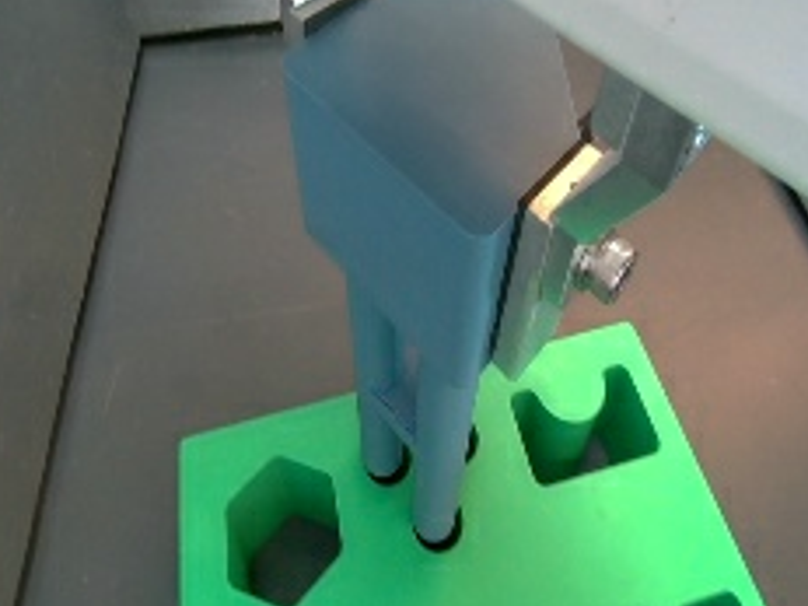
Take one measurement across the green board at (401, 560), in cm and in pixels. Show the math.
Real size ≈ 23.3 cm
Edge pixels: (183, 560), (739, 560)
Size in the image = 739 − 183 = 556 px
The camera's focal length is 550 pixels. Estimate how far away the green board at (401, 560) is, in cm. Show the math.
Distance from the camera = focal length × real size ÷ size in the image = 550 × 23.3 ÷ 556 = 23.0 cm
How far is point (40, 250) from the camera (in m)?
0.340
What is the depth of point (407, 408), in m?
0.202
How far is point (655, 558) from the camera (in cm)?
22.7
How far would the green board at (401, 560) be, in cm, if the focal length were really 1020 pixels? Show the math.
Distance from the camera = focal length × real size ÷ size in the image = 1020 × 23.3 ÷ 556 = 42.7 cm
